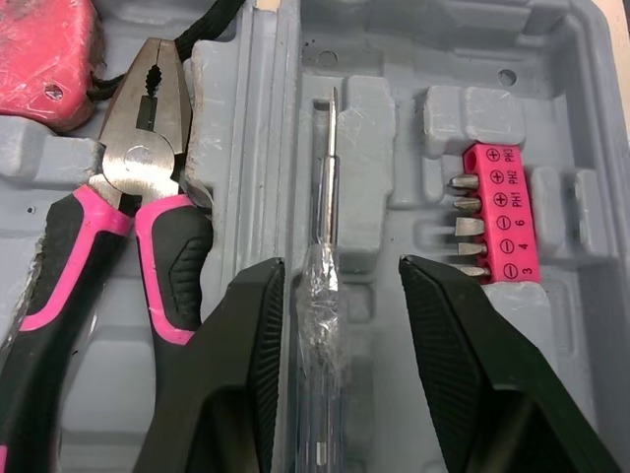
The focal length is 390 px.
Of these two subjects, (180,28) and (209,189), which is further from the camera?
(180,28)

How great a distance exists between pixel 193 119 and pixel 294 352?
0.079 m

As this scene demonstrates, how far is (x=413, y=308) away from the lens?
3.68 inches

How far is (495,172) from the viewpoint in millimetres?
127

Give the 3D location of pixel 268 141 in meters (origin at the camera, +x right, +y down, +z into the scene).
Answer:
(-0.015, -0.030, 0.121)

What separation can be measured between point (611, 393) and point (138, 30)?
0.669 feet

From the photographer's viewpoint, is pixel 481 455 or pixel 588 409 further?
pixel 588 409

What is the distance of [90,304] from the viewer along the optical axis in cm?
11.5

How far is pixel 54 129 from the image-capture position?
4.99 inches

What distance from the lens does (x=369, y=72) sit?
0.145 metres

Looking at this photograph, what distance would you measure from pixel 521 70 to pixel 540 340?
105mm

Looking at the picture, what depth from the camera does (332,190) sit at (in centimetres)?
12.1

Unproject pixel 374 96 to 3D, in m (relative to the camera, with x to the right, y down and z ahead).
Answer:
(0.020, -0.048, 0.129)

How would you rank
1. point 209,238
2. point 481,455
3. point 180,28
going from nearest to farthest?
point 481,455, point 209,238, point 180,28

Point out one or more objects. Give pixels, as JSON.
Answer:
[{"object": "clear-handled screwdriver", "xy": [326, 286]}]

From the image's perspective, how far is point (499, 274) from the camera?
0.119 m

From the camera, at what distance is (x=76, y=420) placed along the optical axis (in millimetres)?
111

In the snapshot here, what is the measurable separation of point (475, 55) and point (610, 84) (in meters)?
0.047
